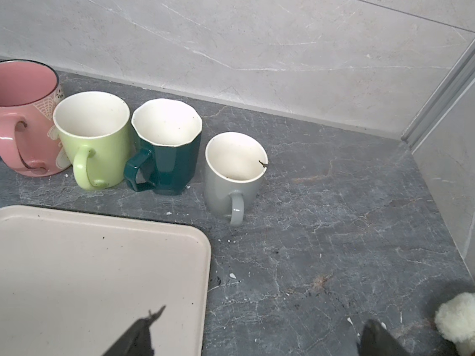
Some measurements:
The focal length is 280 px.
how far ahead along the gripper direction is the handle near x=238, y=202
A rough figure will do. Don't use digits. Answer: Twenty-two centimetres
How far away from the fingertips is the beige tray near x=47, y=281? A rough figure will do. Don't use digits. Answer: Thirty-three centimetres
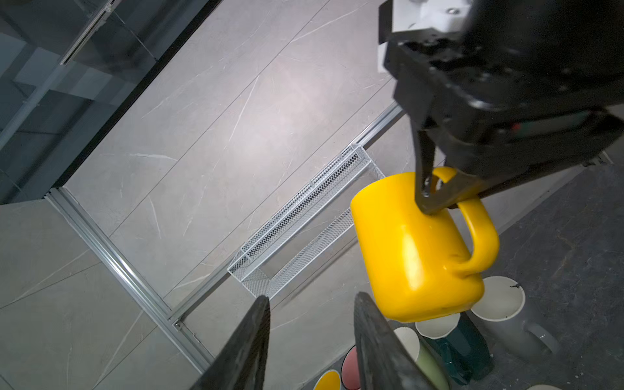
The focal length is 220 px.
how far ahead along the gripper direction is the yellow mug near x=423, y=270
A rough figure will do. Don't use digits. Answer: Four centimetres
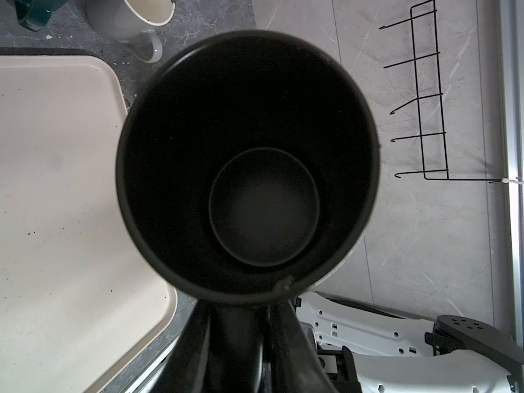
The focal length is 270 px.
how far ahead along the gripper direction is the mug near x=127, y=19
A rough figure will do. Don't use digits. Answer: Twenty-nine centimetres
